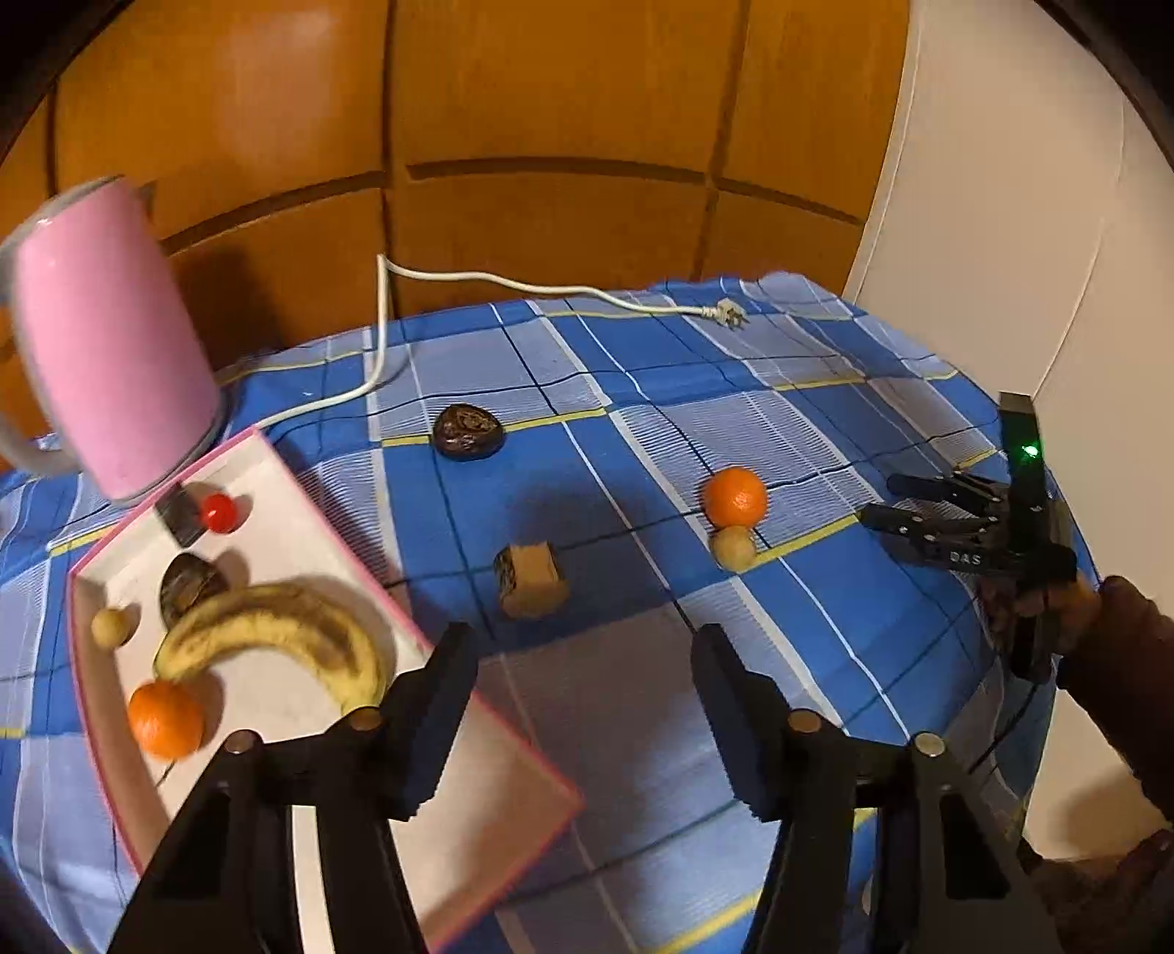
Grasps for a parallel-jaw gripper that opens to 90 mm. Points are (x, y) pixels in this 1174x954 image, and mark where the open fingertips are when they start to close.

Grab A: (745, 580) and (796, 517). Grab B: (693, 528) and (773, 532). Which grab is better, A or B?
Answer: B

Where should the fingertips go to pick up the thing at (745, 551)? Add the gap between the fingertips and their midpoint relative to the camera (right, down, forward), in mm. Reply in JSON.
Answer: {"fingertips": [[690, 528], [775, 532]], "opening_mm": 56, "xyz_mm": [89, 11, 255]}

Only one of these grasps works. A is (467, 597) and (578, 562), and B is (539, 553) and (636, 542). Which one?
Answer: A

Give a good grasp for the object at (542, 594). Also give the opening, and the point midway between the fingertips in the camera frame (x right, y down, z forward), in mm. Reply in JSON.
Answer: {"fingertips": [[475, 597], [580, 578]], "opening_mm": 52, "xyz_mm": [-26, 36, 212]}

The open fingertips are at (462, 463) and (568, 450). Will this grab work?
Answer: No

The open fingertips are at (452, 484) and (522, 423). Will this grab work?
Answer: No

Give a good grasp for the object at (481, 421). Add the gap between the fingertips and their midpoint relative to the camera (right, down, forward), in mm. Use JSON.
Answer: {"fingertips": [[417, 444], [519, 434]], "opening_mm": 67, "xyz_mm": [-74, -47, 283]}

